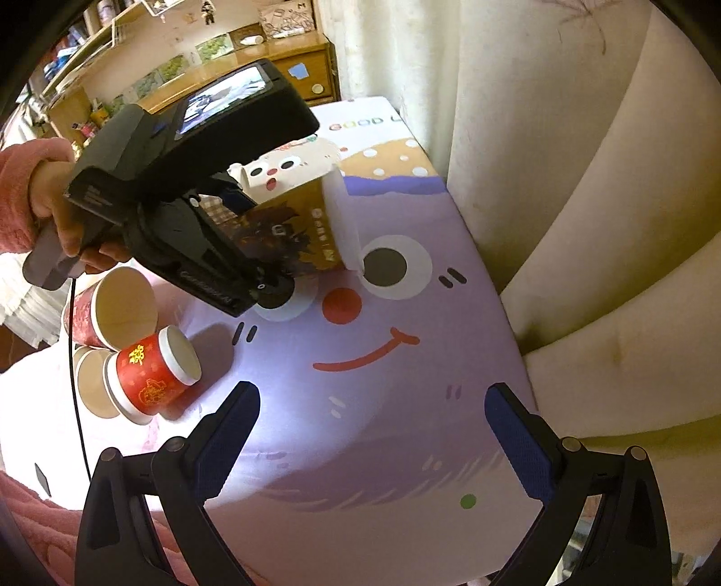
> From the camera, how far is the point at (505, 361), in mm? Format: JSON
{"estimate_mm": 245}
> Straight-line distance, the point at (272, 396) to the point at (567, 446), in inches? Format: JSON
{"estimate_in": 9.1}
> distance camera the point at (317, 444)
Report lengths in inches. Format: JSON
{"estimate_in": 8.6}
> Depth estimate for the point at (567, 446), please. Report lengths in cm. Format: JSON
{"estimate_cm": 6.2}
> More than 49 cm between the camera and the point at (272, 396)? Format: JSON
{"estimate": false}
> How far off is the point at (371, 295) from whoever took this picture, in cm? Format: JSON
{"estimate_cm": 27.2}
